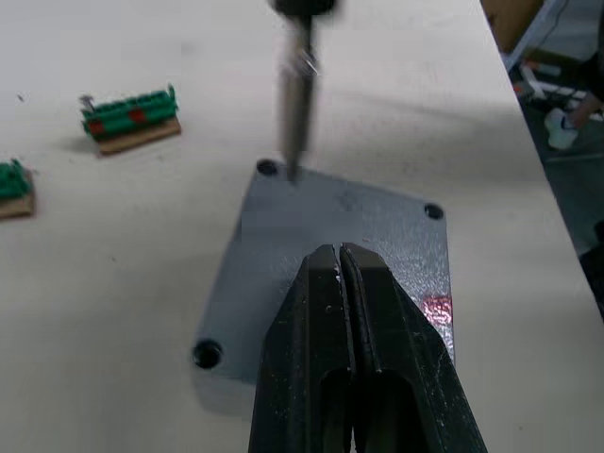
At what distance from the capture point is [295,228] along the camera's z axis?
0.12 meters

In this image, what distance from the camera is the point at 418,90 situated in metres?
0.28

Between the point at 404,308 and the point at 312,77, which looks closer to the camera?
the point at 404,308

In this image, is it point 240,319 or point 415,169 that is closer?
point 240,319

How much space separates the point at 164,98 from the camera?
0.20m

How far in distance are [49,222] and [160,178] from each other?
5.2 centimetres

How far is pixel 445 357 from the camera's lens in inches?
2.48

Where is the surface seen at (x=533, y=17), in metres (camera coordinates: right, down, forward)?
(0.825, -0.737, 1.308)

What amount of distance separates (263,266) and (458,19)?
38.3 cm

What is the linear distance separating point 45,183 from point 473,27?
39.4cm

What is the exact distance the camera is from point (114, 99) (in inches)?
8.27

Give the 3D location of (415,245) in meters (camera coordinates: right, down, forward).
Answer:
(0.038, 0.007, 0.123)

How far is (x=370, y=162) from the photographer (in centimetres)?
22.2

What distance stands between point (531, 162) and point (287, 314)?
254mm

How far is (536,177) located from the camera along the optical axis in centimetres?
24.9

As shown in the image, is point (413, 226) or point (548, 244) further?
point (548, 244)

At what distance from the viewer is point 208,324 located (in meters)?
0.10

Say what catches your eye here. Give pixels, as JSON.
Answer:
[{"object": "flat grey plastic lid", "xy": [349, 236]}]
